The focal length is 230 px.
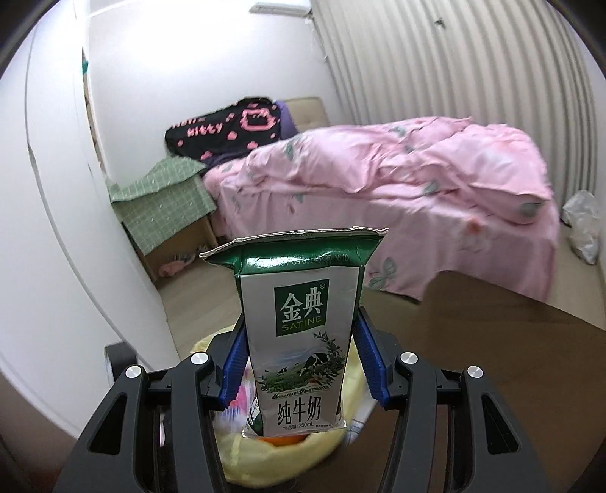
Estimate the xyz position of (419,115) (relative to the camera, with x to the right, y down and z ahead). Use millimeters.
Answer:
(1120, -1348, 1756)

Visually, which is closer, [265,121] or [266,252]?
[266,252]

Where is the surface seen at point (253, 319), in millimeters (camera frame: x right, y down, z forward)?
(-22, 28, 99)

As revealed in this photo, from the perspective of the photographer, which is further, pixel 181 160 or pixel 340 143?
pixel 181 160

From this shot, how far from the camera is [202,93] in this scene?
1512mm

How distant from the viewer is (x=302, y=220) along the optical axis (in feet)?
2.603

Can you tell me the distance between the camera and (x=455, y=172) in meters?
0.374

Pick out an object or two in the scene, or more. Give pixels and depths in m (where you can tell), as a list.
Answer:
- pink floral duvet [397, 189]: 0.506 m
- white plastic bag [584, 224]
- green-cloth-covered nightstand [163, 208]: 1.313 m
- green-and-white milk carton [300, 326]: 0.105 m
- yellow bag [265, 458]
- brown table [492, 360]: 0.197 m

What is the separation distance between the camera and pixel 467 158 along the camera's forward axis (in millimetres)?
346

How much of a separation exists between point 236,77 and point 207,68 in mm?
303

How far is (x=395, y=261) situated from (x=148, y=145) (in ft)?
6.209

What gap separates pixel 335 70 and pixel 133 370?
3.035 m

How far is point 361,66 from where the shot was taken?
6.022 feet

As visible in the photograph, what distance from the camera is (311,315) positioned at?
10.5 cm

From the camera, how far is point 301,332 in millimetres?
106

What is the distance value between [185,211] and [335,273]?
5.102 ft

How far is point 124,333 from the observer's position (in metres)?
0.500

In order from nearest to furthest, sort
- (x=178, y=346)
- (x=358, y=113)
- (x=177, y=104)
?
1. (x=178, y=346)
2. (x=177, y=104)
3. (x=358, y=113)
